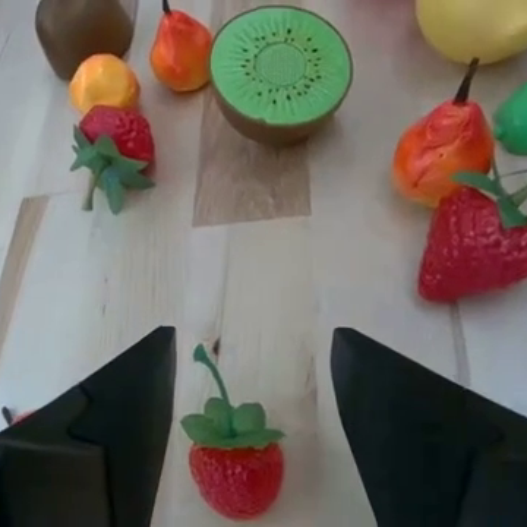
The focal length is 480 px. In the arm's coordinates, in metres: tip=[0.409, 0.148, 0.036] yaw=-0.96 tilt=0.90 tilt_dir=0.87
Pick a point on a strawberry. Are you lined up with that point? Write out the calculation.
Strawberry: at (236, 456)
Going straight down, the gripper lands at: (290, 393)
Error right in the image ~ -0.014 m
Error up in the image ~ -0.020 m
Image right, in the arm's axes = (cos(yaw), sin(yaw)) = (cos(-0.96), sin(-0.96)) = (0.574, -0.819)
Image up, in the arm's axes = (-sin(yaw), cos(yaw)) = (0.819, 0.574)
Move = error right * image right + error up * image up = -0.014 * (0.574, -0.819) + (-0.020) * (0.819, 0.574) = (-0.024, 0.000) m
New position = tip + move = (0.409, 0.148) + (-0.024, 0.000) = (0.385, 0.148) m
Distance to move = sqrt((-0.024)**2 + 0.000**2) = 0.024 m
Lined up (within 0.02 m)? 0.024 >= 0.02, so no
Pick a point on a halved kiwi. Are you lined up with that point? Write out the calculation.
Halved kiwi: at (278, 59)
Going straight down, the gripper lands at: (290, 393)
Error right in the image ~ 0.010 m (measured in the arm's xy plane; from this camera angle, the point appears left of the landing spot)
Error up in the image ~ 0.109 m
Image right, in the arm's axes = (cos(yaw), sin(yaw)) = (cos(-0.96), sin(-0.96)) = (0.574, -0.819)
Image up, in the arm's axes = (-sin(yaw), cos(yaw)) = (0.819, 0.574)
Move = error right * image right + error up * image up = 0.010 * (0.574, -0.819) + 0.109 * (0.819, 0.574) = (0.095, 0.054) m
New position = tip + move = (0.409, 0.148) + (0.095, 0.054) = (0.504, 0.202) m
Distance to move = sqrt(0.095**2 + 0.054**2) = 0.109 m
Lined up (within 0.02 m)? 0.109 >= 0.02, so no
